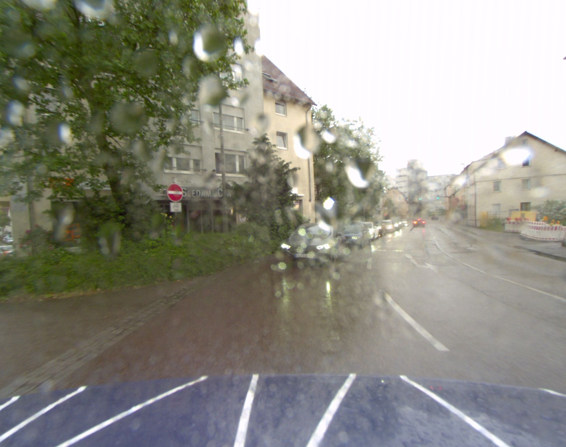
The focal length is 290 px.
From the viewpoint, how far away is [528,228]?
2298 centimetres

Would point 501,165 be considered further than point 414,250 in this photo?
Yes

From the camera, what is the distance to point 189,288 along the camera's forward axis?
7.44 m

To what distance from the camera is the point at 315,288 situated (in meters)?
7.30

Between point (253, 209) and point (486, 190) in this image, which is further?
point (486, 190)

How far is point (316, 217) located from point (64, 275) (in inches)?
950

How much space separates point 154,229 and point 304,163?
56.7 ft

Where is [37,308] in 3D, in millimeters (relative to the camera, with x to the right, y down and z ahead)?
(-5738, 1972, 6127)

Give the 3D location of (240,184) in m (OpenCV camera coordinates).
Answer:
(-2.67, -2.34, 17.22)

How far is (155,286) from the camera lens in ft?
24.7

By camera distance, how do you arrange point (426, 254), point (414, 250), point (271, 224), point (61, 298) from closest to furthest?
point (61, 298)
point (271, 224)
point (426, 254)
point (414, 250)

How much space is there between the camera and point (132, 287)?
7.18 meters

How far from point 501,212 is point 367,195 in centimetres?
1827

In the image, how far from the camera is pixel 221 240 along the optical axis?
10363 mm

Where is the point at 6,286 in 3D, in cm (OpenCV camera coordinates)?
(-708, 161, 664)

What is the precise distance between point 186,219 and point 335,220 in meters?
14.4

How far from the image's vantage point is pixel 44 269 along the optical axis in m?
7.05

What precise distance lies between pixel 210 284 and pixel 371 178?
1175 inches

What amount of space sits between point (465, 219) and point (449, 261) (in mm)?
50535

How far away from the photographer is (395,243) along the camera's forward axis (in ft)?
67.5

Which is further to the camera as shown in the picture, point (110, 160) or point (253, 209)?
point (253, 209)

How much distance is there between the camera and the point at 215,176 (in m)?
16.1

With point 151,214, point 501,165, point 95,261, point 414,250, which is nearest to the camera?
point 95,261
